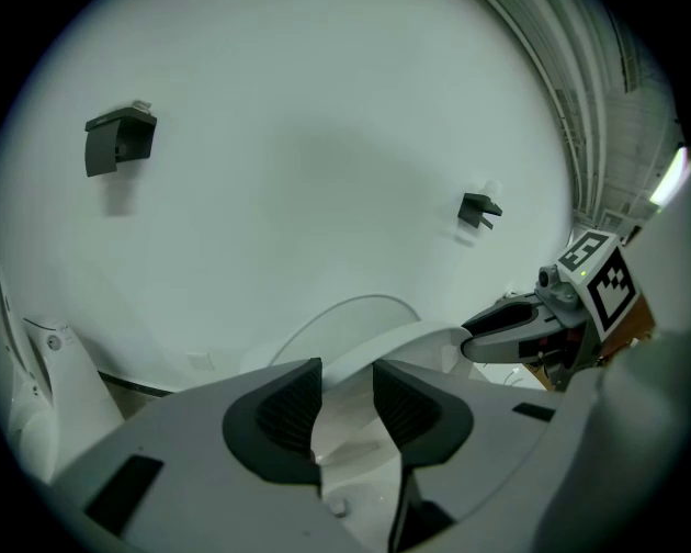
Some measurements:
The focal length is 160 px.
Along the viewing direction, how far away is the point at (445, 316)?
Estimated at 79.2 cm.
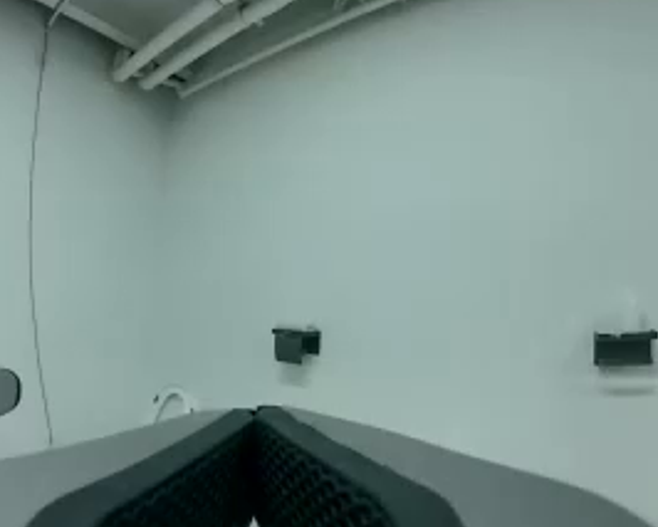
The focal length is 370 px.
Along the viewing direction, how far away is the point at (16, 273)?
Estimated at 144.3 cm.
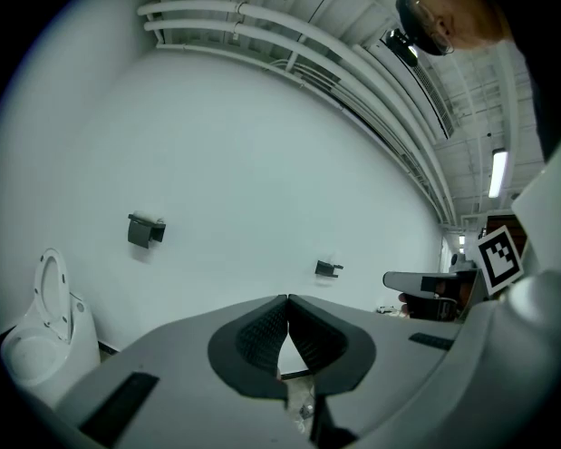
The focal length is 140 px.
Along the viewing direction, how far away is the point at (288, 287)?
Estimated at 83.9 cm.
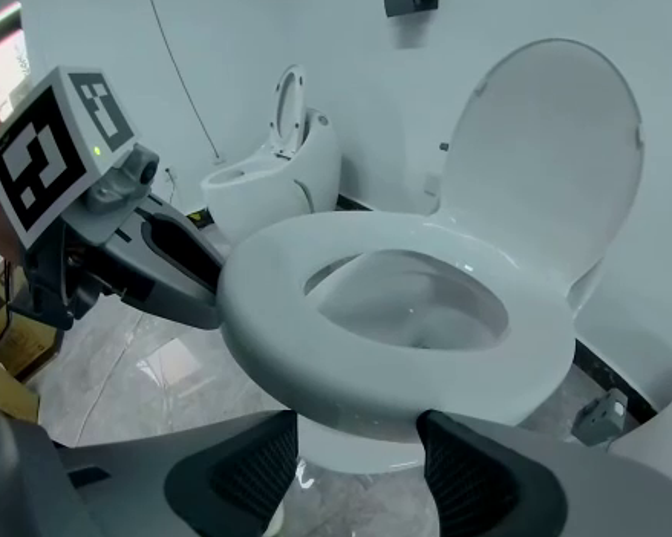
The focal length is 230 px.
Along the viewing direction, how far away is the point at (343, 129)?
Estimated at 120.7 cm.
